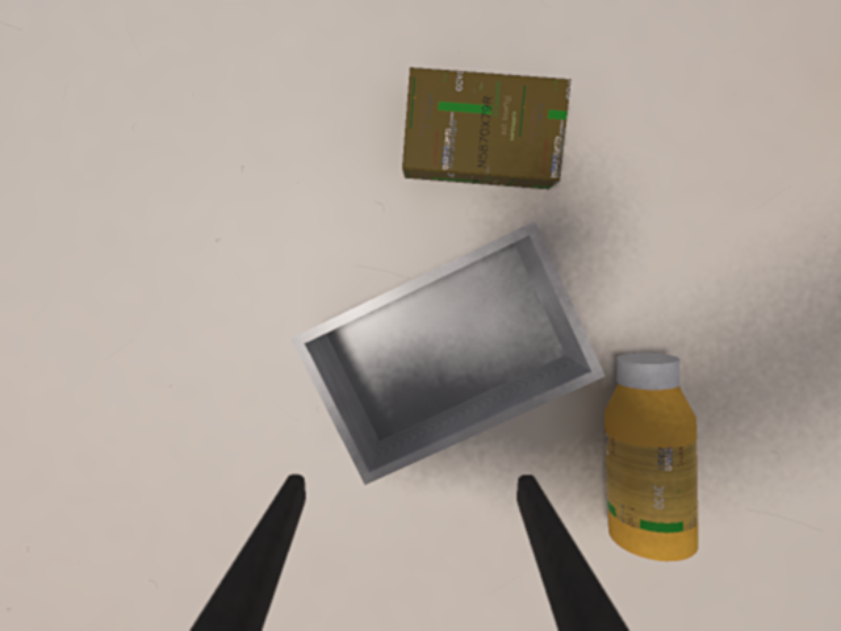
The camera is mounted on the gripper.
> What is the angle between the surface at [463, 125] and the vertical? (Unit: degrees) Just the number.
90
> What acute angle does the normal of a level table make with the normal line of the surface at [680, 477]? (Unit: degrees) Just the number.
13
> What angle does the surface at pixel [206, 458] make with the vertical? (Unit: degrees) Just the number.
90
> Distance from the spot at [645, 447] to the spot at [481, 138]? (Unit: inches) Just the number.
6.9
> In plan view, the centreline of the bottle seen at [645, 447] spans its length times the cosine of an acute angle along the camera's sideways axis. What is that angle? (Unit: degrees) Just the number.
86
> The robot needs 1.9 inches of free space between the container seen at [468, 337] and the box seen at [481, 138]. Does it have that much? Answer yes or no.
no
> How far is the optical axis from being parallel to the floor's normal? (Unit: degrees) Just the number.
5
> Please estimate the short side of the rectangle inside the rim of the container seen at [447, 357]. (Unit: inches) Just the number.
2.8
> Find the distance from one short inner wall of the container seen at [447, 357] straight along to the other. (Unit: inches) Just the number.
4.7
